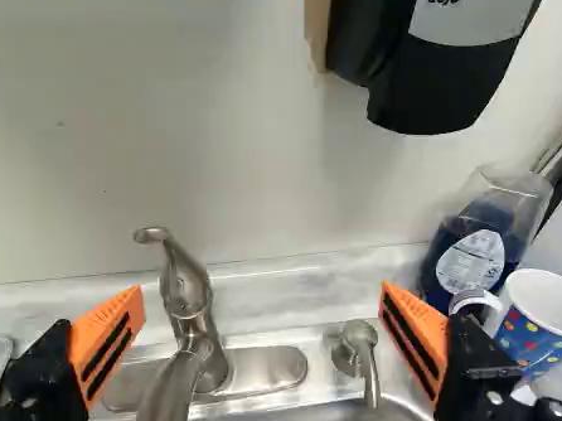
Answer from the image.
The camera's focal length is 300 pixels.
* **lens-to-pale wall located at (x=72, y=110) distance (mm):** 258
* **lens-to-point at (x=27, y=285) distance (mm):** 359
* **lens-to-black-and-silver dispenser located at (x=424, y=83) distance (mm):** 208
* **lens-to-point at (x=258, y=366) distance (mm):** 378
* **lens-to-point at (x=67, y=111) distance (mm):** 258
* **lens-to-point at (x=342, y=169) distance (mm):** 351
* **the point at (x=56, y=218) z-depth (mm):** 318
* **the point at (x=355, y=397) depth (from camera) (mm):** 365
